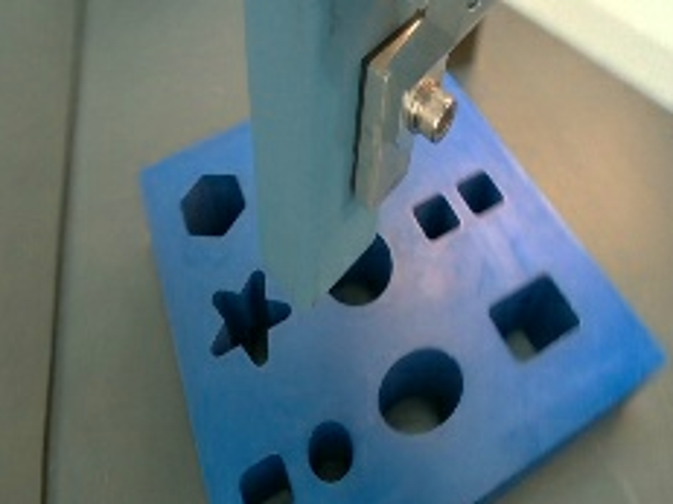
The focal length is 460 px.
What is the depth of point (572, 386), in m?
0.23
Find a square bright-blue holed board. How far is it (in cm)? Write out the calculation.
Location: (572, 365)
Edge pixels: (185, 387), (615, 291)
Apparent span = √((615 - 185)² + (387 - 291)²) = 441 px
Physical span ≈ 23.6 cm
Distance = focal length × physical span / apparent span = 460 × 23.6 / 441 = 24.6 cm
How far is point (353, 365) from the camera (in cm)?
23.8
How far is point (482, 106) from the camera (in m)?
0.39
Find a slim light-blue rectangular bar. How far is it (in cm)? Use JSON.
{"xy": [321, 80], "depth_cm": 10.8}
